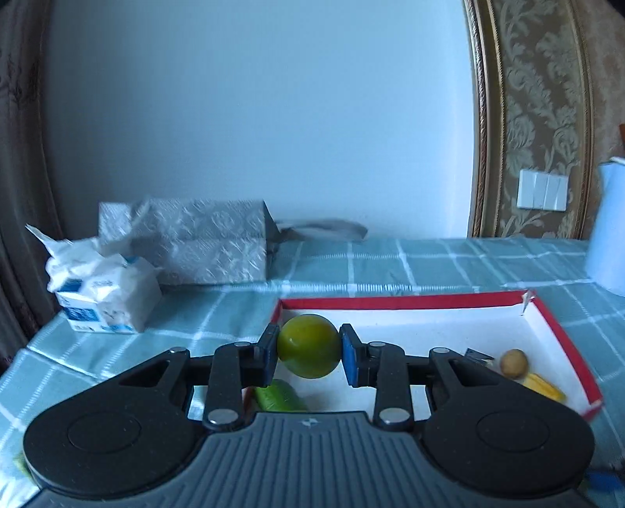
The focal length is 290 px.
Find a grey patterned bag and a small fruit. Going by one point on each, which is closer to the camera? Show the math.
Grey patterned bag: at (200, 240), depth ≈ 41.3 cm
Small fruit: at (309, 342), depth ≈ 12.6 cm
Compare the depths: 12.6 < 41.3
Answer: small fruit
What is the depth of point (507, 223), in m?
0.576
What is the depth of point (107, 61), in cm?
53.6
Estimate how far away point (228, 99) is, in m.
0.596
